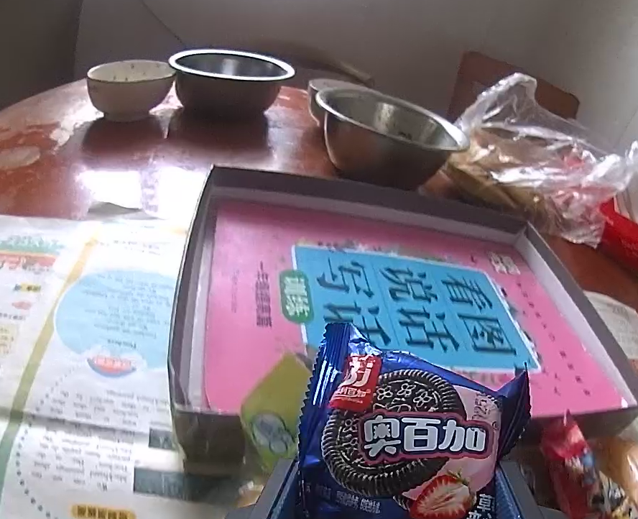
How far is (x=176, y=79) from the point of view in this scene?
1.681 ft

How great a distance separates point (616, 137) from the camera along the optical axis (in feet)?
3.368

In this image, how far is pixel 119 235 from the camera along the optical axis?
30.7cm

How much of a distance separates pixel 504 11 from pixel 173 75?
3.975 ft

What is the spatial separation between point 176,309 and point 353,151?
28.4cm

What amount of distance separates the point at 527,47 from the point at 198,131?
1.298m

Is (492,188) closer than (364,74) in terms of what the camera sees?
Yes

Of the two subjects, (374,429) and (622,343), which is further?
(622,343)

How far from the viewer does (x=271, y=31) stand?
4.033ft

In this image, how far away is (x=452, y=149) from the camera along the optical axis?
42.1cm

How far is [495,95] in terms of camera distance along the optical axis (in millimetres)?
425

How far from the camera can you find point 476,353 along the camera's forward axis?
27.5cm

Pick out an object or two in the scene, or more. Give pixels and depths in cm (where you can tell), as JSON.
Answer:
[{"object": "shallow grey box", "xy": [197, 266]}, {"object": "green packet", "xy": [269, 409], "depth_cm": 16.5}, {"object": "blue cookie pack", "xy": [407, 445], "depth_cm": 9.8}, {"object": "small bowl", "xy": [131, 85], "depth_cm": 44.3}, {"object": "box stand metal bowls", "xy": [381, 132]}]

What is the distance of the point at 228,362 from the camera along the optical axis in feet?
0.738

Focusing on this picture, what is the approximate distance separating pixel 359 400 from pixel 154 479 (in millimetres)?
126

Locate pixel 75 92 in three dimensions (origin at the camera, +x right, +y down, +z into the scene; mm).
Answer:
(-371, -267, 565)

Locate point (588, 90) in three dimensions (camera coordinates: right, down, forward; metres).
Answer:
(0.793, -0.578, 1.137)

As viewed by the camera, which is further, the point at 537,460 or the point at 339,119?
the point at 339,119
